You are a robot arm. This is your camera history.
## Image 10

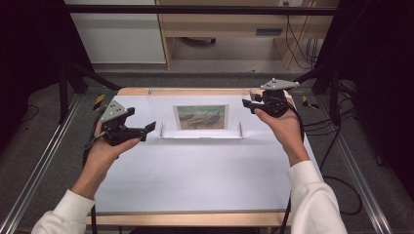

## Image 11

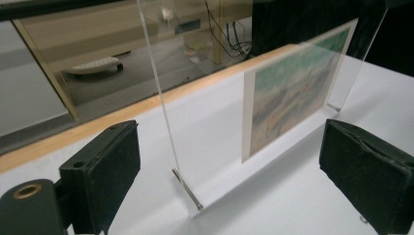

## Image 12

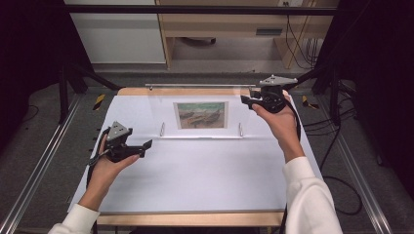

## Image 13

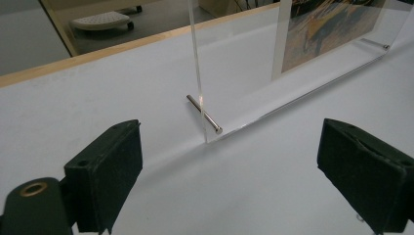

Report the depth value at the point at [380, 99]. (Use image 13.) Depth: 260 millimeters.
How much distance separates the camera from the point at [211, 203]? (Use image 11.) The point at [211, 203] sits about 275 millimeters away.
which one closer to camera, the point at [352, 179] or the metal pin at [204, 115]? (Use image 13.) It's the point at [352, 179].
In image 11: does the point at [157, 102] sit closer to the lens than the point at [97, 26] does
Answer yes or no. Yes
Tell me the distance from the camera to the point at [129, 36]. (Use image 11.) It's 1285 millimeters away.
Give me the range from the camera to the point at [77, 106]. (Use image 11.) The point at [77, 106] sits about 1436 millimeters away.
